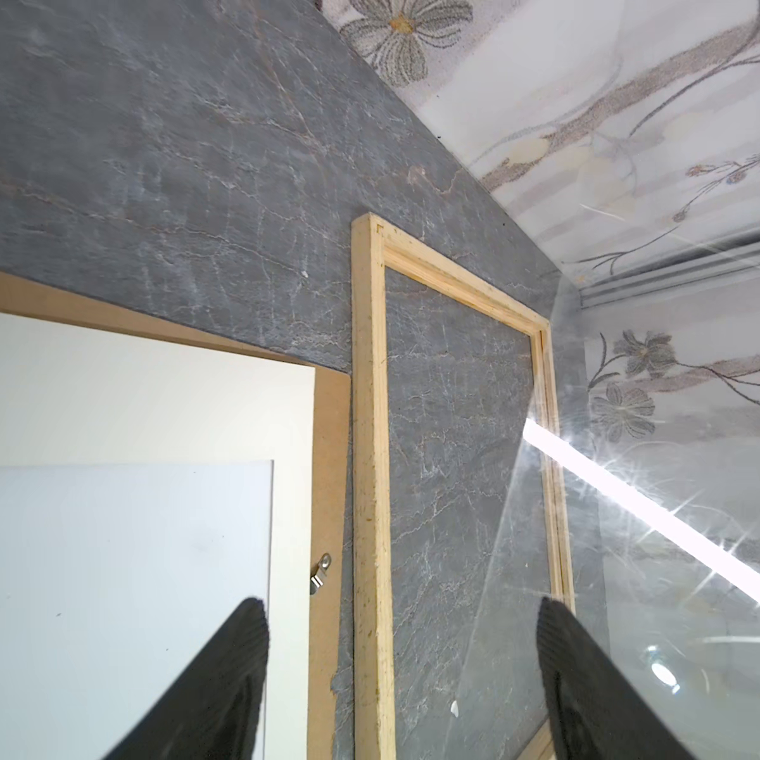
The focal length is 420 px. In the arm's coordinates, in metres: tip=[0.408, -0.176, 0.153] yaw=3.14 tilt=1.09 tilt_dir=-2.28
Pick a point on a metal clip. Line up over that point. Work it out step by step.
Metal clip: pixel (325, 560)
Going straight down, the gripper lands at: (142, 567)
Error right in the picture: about 0.101 m
Error up in the picture: about -0.007 m
Picture right, in the arm's axes = (cos(yaw), sin(yaw)) = (cos(3.14), sin(3.14)) = (-1.000, 0.002)
Picture up, in the arm's axes = (-sin(yaw), cos(yaw)) = (-0.002, -1.000)
Move = error right * picture right + error up * picture up = 0.101 * (-1.000, 0.002) + (-0.007) * (-0.002, -1.000) = (-0.101, 0.007) m
Target = tip + move = (0.408, -0.176) + (-0.101, 0.007) = (0.307, -0.169) m
Length of the move = sqrt((-0.101)^2 + 0.007^2) = 0.101 m
Lined up to begin with (within 0.02 m)? 0.101 >= 0.02, so no
